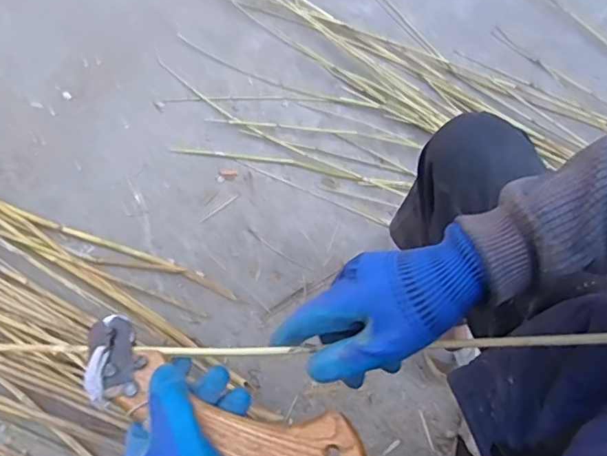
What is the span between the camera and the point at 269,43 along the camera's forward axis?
1.17 metres

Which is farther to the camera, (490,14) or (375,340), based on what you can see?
(490,14)

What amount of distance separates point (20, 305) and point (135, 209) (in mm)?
257

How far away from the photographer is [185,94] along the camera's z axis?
1149mm

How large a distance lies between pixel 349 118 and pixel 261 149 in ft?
0.60

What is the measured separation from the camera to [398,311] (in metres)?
0.36

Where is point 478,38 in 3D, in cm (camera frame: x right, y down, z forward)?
(36.4, -39.2, 111.2)

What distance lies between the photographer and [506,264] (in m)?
0.34

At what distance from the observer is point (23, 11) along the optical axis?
1275 mm

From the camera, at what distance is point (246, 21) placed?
1180 mm

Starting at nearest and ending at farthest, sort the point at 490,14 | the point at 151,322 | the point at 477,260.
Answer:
the point at 477,260 < the point at 151,322 < the point at 490,14

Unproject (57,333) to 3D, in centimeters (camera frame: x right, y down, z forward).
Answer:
(-41.7, 17.8, 95.5)

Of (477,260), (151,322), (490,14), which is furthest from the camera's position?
(490,14)

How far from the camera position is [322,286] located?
38.96 inches

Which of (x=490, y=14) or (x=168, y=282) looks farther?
(x=490, y=14)

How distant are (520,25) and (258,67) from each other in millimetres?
558

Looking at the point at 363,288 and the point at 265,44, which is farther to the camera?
the point at 265,44

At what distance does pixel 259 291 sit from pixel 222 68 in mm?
487

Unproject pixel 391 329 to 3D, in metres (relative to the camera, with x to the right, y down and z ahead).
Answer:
(0.059, 0.068, 0.361)

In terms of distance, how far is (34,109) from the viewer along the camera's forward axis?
3.869ft

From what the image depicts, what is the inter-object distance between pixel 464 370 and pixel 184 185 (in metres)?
0.74

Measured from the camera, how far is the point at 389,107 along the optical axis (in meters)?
1.06

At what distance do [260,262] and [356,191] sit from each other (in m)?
0.22
